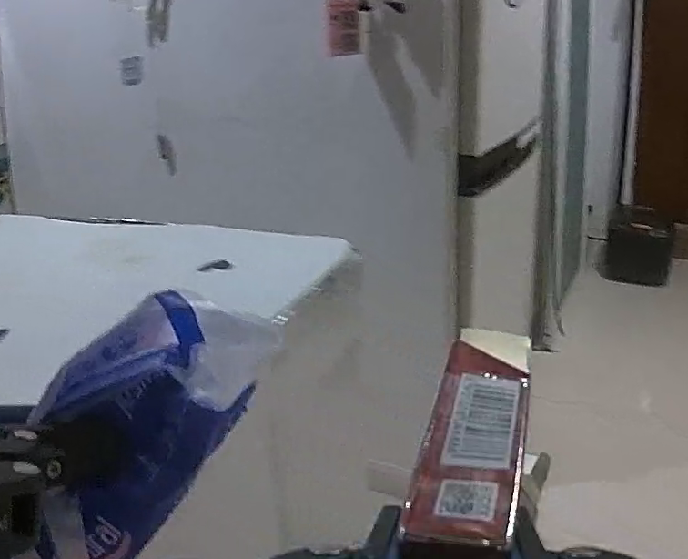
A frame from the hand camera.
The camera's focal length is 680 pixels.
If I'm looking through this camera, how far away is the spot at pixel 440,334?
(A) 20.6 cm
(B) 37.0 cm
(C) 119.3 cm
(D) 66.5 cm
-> C
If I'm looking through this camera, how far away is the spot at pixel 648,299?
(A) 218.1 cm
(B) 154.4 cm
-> A
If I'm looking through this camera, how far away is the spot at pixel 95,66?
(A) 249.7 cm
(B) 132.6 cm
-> B
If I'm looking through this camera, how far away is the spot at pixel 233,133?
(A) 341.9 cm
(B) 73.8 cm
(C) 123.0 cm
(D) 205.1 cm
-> C
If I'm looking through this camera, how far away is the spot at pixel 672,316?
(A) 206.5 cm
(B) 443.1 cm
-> A
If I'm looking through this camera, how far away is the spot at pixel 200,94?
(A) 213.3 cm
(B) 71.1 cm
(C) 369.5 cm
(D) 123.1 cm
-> D
